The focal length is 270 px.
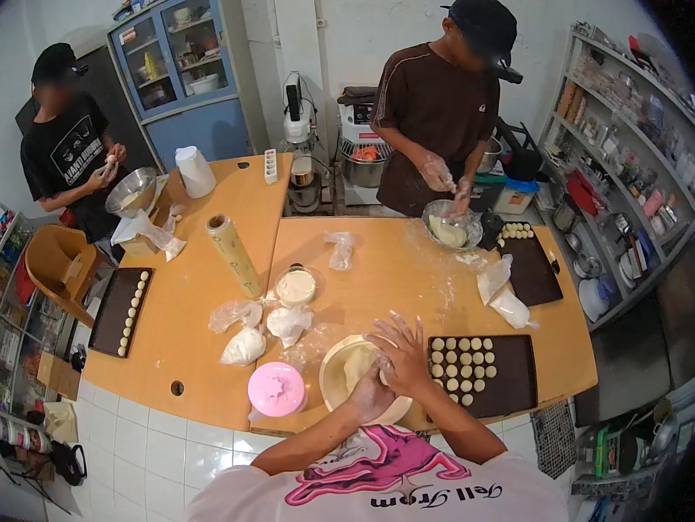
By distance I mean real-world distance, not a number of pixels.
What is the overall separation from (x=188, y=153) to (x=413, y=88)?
35.53 inches

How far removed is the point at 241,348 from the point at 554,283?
3.502ft

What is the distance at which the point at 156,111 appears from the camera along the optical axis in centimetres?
132.3

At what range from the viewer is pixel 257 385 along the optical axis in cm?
47.8

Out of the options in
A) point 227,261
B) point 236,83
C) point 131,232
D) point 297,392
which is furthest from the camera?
point 236,83

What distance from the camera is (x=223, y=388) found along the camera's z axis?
598 millimetres

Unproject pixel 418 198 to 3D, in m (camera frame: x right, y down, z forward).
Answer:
(0.257, -0.221, 0.916)

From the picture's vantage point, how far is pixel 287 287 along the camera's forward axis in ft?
2.502

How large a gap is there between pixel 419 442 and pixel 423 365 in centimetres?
13.0

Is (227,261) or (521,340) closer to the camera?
(227,261)

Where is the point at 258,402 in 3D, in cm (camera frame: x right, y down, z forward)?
(-17.6, 29.2, 47.1)

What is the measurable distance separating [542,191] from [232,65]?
96.91 inches

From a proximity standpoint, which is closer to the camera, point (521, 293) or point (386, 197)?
point (521, 293)

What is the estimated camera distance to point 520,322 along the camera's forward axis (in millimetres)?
690

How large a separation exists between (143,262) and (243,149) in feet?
3.855

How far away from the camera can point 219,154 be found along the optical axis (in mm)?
1678

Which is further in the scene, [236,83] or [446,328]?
[236,83]

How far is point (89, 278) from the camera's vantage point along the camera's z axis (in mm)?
1242

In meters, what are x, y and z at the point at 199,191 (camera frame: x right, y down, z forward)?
(-0.619, -0.298, 0.974)

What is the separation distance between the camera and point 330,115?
6.082 ft

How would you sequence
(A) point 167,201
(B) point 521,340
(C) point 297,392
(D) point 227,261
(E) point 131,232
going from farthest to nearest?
1. (A) point 167,201
2. (E) point 131,232
3. (B) point 521,340
4. (D) point 227,261
5. (C) point 297,392

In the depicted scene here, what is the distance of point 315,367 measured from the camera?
0.664 m

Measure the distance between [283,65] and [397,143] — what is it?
1.301 meters
